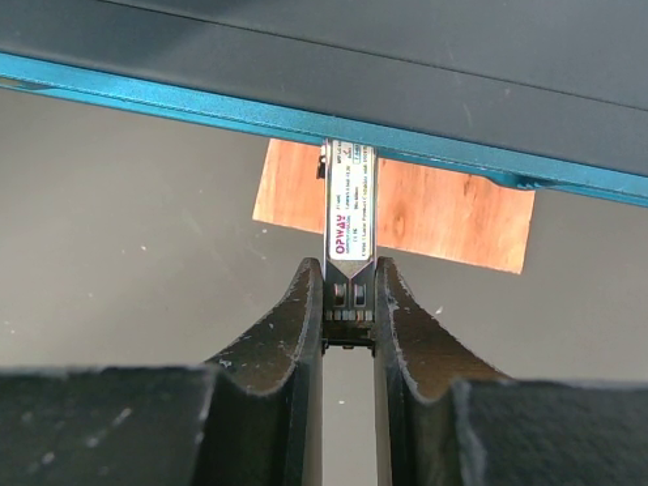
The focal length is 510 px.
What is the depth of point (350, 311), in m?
0.130
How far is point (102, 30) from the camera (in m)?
0.111
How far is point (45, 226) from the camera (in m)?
0.386
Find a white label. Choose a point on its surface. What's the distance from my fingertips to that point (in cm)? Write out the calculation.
Where the fingertips would meet: at (354, 268), depth ≈ 14.9 cm
White label: at (350, 161), depth ≈ 12.9 cm
Ahead = object depth - fingertip depth = 12.9 - 14.9 = -2.0 cm
Right of the fingertips ≈ 0.0 cm
Down from the fingertips ≈ -3.0 cm
Straight-line distance = √(ahead² + right² + down²) = √((-2.0)² + 0.0² + (-3.0)²) = 3.6 cm
